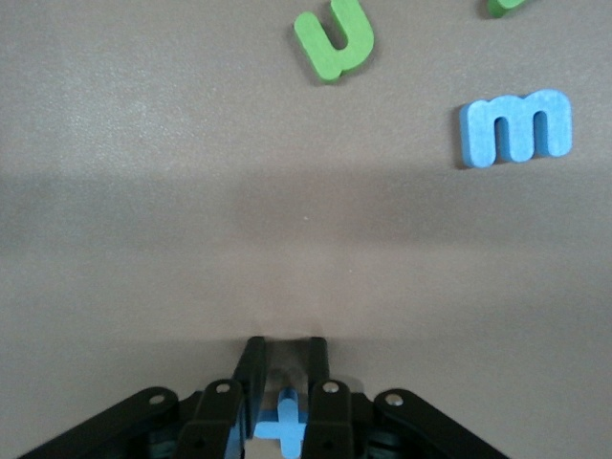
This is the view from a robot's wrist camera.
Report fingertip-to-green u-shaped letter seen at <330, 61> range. The straight-line distance between the gripper tips and the green u-shaped letter seen at <330, 61> is 12.8 centimeters.
